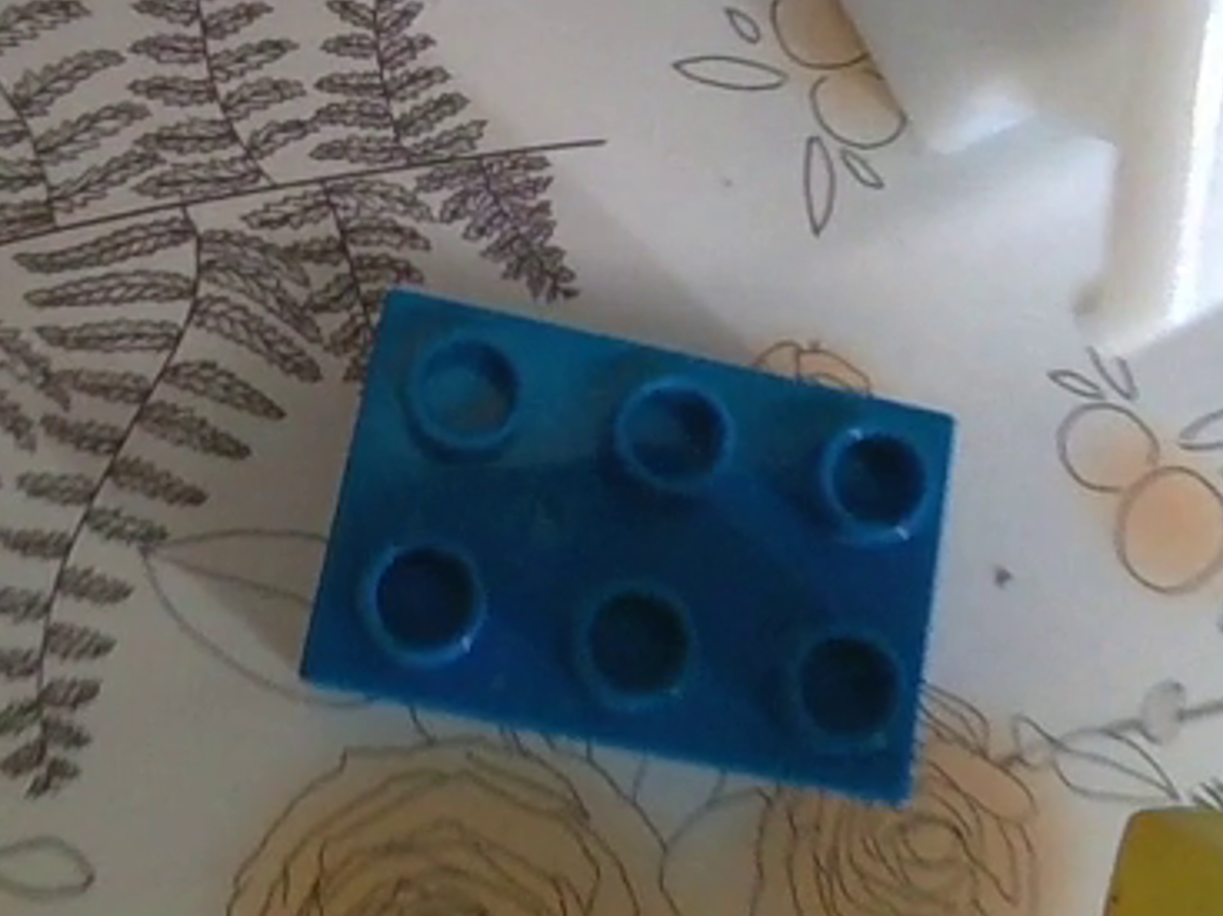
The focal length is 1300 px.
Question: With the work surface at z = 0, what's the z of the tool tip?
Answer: 0.020 m

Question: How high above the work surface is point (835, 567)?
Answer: 0.020 m

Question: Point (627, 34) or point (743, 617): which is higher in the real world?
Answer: point (743, 617)

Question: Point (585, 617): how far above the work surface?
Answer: 0.023 m

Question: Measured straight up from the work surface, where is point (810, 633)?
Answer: 0.022 m

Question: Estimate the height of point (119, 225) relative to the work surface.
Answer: 0.000 m

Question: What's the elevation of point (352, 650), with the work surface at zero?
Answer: 0.020 m

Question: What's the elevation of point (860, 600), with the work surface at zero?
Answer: 0.020 m

